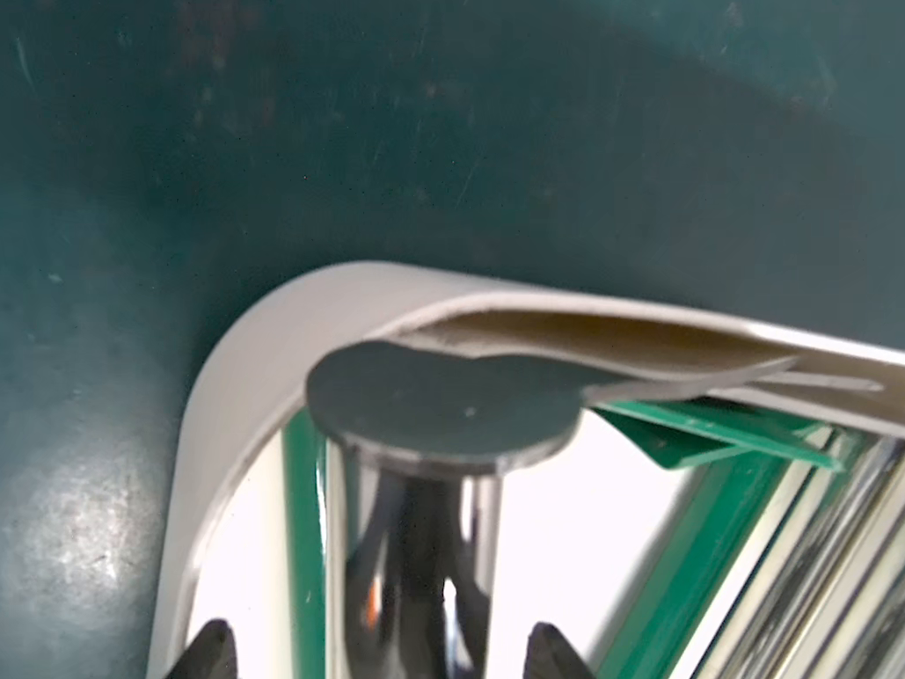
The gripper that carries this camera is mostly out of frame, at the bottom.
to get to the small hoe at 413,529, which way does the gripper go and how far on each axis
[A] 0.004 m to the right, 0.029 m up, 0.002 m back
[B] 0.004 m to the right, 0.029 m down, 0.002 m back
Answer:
[A] 0.004 m to the right, 0.029 m up, 0.002 m back
